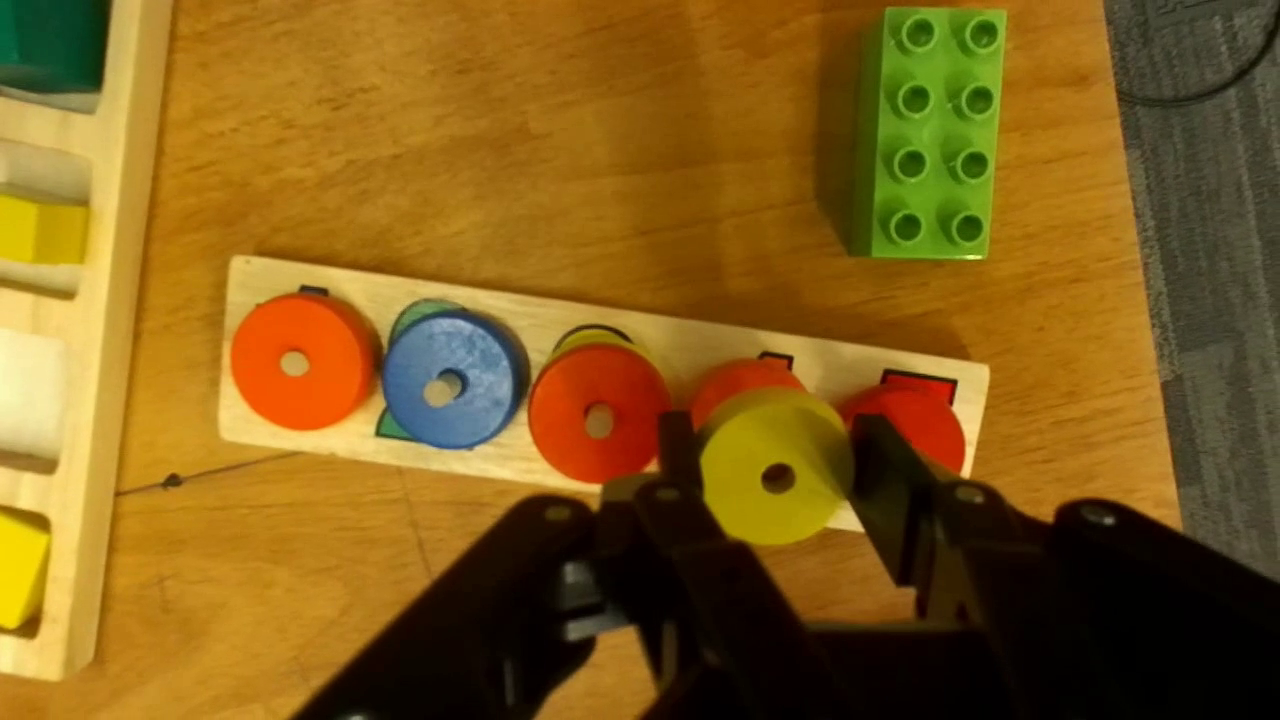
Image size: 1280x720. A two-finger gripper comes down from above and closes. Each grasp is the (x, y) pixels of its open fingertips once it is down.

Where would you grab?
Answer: [[433, 503], [460, 263]]

